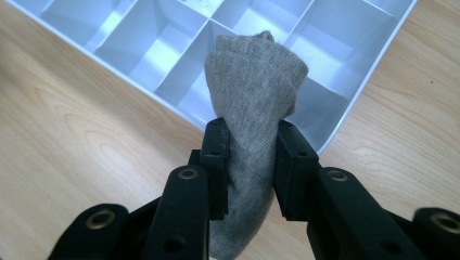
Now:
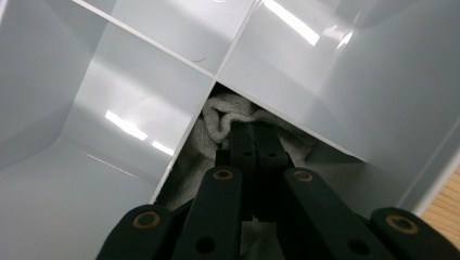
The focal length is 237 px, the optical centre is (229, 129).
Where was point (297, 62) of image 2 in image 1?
[311, 77]
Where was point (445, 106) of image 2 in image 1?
[368, 66]
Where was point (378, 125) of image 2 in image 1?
[347, 85]
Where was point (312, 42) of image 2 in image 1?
[319, 68]
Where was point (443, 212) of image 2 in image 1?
[418, 183]
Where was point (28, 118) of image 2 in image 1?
[180, 80]
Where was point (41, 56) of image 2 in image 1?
[196, 53]
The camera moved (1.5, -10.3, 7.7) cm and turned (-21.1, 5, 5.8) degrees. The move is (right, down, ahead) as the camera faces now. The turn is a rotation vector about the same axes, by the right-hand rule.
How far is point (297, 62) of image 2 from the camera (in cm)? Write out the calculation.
In image 1: (311, 77)
Lens distortion: small
Corrected for the turn = (311, 77) rotated by (21.1, -5, -5.8) degrees = (289, -33)
Shift in y = -33 − 62 = -95 px
Pixels from centre = -33 − 129 = -162 px
Depth = (focal length × move down − pixels from centre × move ahead) ÷ shift = (237 × (-10.3) − (-162) × 7.7) ÷ (-95) = (-2441.1 − (-1247.4)) ÷ (-95) = -1193.7 ÷ (-95) = 12.6 cm
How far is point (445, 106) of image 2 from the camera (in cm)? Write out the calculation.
In image 1: (368, 66)
Lens distortion: small
Corrected for the turn = (368, 66) rotated by (21.1, -5, -5.8) degrees = (353, -53)
Shift in y = -53 − 106 = -159 px
Pixels from centre = -53 − 129 = -182 px
Depth = (focal length × move down − pixels from centre × move ahead) ÷ shift = (237 × (-10.3) − (-182) × 7.7) ÷ (-159) = (-2441.1 − (-1401.4)) ÷ (-159) = -1039.7 ÷ (-159) = 6.5 cm
